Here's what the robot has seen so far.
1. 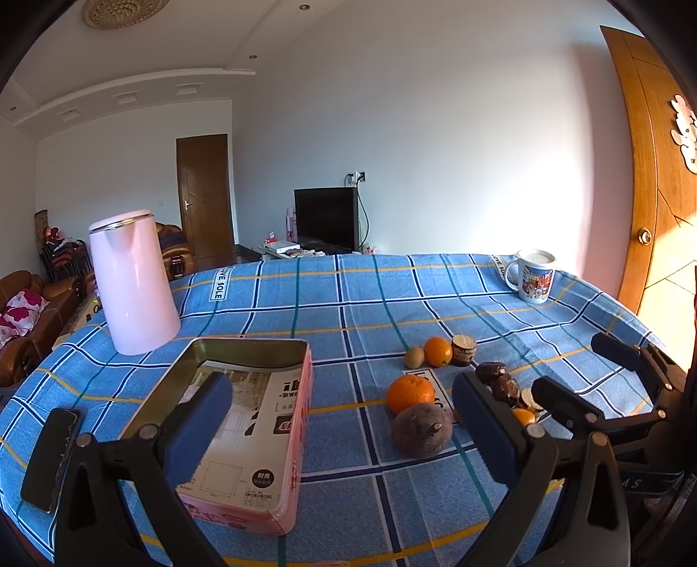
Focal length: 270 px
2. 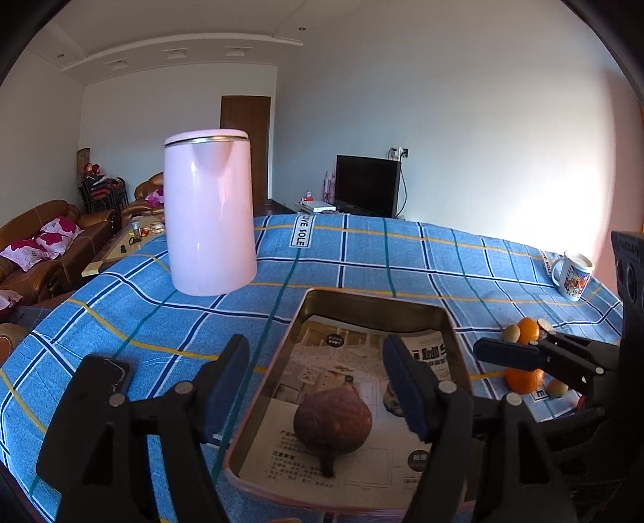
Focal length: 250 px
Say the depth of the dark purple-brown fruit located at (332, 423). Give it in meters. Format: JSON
{"answer_m": 0.120}
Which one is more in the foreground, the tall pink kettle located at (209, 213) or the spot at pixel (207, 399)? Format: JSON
{"answer": "spot at pixel (207, 399)"}
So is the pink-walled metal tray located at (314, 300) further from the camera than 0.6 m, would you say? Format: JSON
{"answer": false}
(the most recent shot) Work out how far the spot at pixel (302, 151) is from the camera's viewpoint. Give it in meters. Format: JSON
{"answer_m": 3.036}
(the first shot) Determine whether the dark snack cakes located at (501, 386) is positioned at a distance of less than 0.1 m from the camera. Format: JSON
{"answer": false}
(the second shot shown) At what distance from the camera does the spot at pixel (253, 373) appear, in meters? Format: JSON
{"answer_m": 0.204}
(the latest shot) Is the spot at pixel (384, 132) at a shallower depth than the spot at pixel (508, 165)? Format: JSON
{"answer": false}
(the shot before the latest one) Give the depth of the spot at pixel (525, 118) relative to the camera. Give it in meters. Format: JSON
{"answer_m": 0.800}
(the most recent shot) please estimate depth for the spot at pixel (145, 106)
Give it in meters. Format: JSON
{"answer_m": 2.499}
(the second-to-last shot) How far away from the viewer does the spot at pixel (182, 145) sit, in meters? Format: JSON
{"answer_m": 3.153}
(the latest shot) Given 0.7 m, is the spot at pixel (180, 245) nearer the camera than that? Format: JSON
{"answer": true}
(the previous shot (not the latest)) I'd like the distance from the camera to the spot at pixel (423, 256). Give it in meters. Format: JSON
{"answer_m": 0.556}
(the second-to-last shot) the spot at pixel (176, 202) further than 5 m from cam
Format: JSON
{"answer": false}
